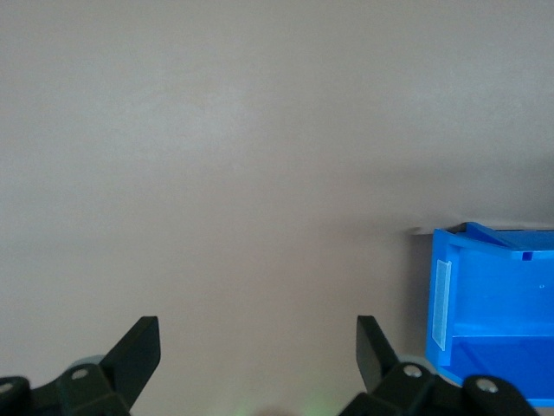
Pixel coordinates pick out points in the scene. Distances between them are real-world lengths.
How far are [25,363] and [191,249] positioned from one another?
0.452 metres

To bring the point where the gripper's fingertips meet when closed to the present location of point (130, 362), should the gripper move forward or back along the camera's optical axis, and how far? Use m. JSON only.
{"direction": "back", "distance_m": 0.043}

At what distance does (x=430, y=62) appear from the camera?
53.4 centimetres

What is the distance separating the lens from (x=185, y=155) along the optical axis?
59.2 centimetres

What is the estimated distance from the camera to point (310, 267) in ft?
2.023

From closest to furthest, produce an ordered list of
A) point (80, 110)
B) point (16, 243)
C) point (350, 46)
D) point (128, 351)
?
1. point (128, 351)
2. point (350, 46)
3. point (80, 110)
4. point (16, 243)

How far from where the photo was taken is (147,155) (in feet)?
1.956

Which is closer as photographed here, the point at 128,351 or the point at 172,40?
the point at 128,351

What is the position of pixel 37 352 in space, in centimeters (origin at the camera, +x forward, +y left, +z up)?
(69.3, 50.4, -29.3)

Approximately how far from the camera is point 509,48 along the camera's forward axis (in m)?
0.522

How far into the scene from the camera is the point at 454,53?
0.529 metres

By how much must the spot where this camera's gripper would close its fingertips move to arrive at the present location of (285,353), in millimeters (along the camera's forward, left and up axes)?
(490, -22, -214)

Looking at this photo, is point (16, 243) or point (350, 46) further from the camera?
point (16, 243)

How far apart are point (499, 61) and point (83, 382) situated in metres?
0.657

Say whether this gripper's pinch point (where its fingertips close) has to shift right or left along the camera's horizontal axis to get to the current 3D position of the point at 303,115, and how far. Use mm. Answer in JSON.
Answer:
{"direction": "right", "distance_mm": 51}

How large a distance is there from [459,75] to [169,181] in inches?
20.43

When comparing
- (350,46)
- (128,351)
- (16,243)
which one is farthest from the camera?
(16,243)

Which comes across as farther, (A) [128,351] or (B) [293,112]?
(B) [293,112]

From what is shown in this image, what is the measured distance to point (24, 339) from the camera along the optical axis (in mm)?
688

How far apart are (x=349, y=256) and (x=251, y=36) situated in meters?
0.410

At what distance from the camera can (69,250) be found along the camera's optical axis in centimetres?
64.3

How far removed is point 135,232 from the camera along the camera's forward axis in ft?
2.054

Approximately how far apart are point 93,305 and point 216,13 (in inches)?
23.12

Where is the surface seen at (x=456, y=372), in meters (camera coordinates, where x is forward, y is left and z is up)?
(0.548, -0.292, -0.264)

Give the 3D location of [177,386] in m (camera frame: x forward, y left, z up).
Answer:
(0.688, 0.211, -0.362)

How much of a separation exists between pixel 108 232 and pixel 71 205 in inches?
3.34

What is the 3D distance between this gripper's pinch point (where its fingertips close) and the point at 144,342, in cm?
5.4
